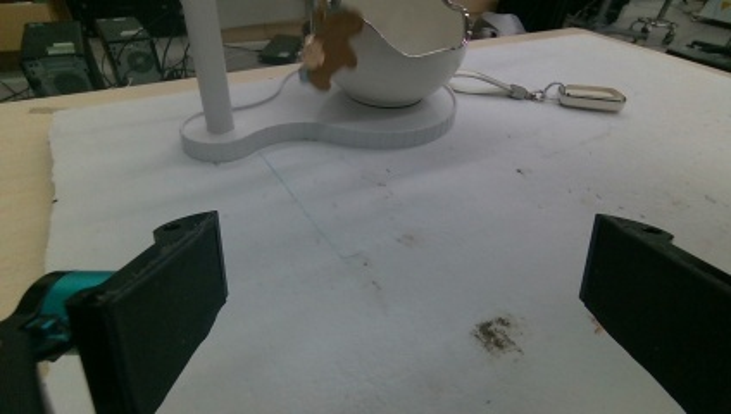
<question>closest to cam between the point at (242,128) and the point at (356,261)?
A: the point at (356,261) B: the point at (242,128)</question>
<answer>A</answer>
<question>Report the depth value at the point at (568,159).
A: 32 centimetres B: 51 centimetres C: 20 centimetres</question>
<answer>A</answer>
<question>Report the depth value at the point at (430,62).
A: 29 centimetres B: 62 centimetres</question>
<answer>A</answer>
